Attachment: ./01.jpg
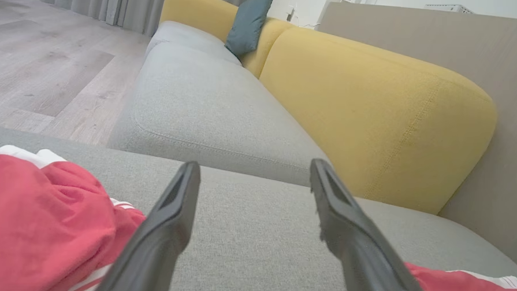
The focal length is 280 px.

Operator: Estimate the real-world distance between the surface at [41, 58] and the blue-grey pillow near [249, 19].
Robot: 48.4 inches
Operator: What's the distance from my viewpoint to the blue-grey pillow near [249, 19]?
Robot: 70.6 inches
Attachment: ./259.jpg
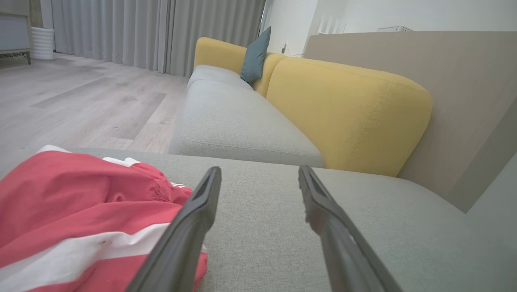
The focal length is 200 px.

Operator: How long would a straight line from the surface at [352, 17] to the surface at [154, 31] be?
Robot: 110.4 inches
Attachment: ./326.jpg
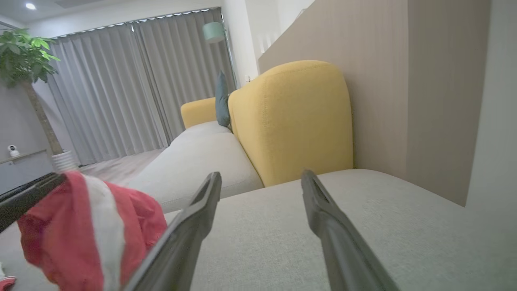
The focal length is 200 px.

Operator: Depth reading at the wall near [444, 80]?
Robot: 18.1 inches
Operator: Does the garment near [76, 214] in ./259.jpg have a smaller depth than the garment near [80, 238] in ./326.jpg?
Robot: yes
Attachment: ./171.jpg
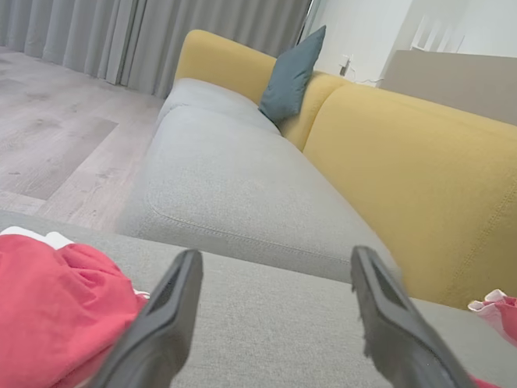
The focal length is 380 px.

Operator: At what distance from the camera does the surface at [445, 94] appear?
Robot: 55.3 inches
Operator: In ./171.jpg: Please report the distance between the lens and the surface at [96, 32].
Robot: 130.7 inches
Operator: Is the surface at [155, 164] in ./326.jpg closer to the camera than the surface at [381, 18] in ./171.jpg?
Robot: yes
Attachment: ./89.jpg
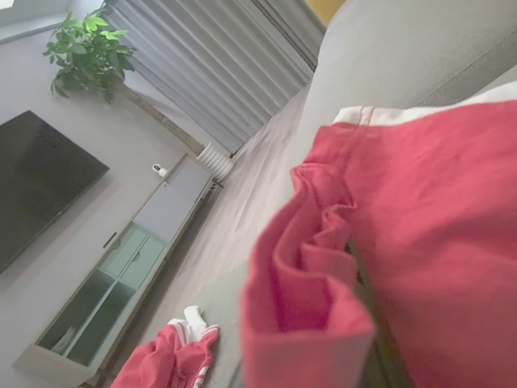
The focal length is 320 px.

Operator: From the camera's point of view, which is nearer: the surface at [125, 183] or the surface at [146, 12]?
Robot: the surface at [125, 183]
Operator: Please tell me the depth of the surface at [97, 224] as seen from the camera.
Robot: 108.1 inches
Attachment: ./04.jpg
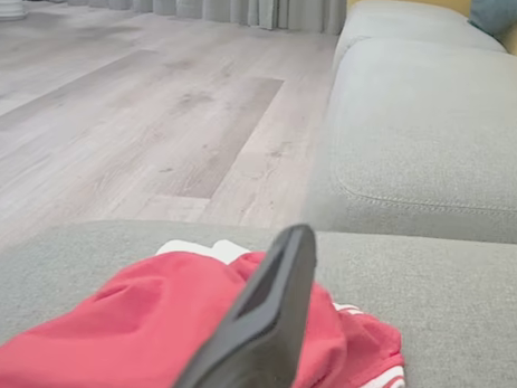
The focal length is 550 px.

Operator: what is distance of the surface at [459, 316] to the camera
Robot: 13.9 inches
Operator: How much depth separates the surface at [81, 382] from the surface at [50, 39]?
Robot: 103.7 inches
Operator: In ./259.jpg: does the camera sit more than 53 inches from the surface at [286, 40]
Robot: yes
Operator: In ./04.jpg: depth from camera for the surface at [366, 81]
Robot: 41.0 inches
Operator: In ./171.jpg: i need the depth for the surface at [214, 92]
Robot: 87.8 inches
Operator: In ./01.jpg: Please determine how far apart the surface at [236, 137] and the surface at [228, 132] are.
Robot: 0.9 inches
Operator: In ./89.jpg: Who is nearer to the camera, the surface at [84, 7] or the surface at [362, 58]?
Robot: the surface at [362, 58]
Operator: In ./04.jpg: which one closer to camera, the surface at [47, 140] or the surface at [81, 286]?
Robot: the surface at [81, 286]
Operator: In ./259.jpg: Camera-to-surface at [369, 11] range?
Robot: 56.4 inches
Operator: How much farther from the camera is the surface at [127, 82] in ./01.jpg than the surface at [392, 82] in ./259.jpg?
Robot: 41.2 inches
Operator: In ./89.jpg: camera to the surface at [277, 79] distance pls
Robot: 144.4 inches
